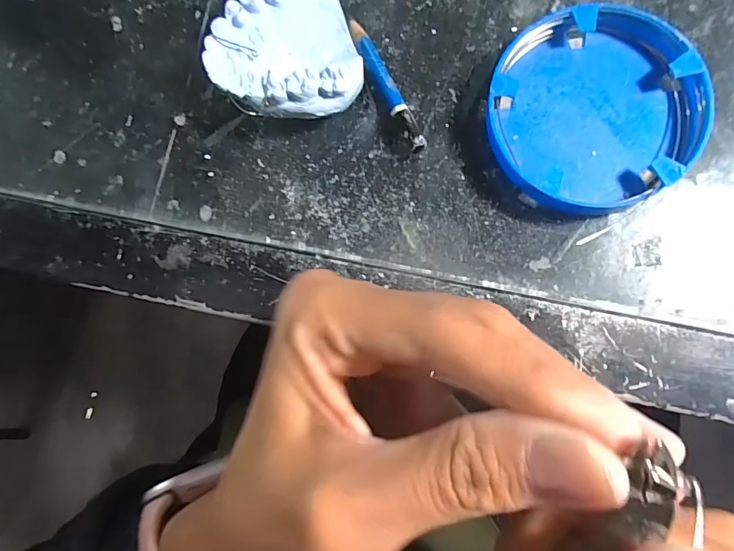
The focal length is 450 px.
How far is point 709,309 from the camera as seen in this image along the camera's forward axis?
165mm

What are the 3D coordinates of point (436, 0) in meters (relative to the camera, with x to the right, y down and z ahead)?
(0.031, -0.121, 0.193)

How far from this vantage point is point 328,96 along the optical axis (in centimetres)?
17.4

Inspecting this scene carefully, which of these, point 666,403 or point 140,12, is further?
point 140,12

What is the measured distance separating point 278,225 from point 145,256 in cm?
6.0

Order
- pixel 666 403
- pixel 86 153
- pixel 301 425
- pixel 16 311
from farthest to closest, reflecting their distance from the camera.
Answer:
pixel 16 311 > pixel 86 153 > pixel 666 403 > pixel 301 425

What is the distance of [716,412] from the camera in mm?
161

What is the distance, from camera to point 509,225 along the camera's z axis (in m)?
0.181

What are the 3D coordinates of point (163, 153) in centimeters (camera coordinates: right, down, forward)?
(-9.1, -5.5, 20.8)

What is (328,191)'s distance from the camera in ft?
0.637

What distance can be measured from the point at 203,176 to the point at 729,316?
0.718 ft

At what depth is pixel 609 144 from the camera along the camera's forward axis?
17.2 cm

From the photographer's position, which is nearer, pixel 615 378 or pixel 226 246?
pixel 615 378

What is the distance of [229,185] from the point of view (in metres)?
0.198

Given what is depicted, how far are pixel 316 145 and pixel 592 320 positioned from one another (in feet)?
0.443

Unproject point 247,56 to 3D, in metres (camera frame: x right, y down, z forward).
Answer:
(-0.048, -0.089, 0.184)

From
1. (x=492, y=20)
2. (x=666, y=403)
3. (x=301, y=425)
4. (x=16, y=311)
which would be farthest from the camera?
(x=16, y=311)

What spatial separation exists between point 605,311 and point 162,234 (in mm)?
187

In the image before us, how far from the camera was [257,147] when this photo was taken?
19.8 cm

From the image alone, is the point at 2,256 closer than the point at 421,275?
No

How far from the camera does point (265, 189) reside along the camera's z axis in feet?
0.645

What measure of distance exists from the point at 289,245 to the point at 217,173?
4.5 centimetres

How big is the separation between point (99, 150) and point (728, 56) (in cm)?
27.2
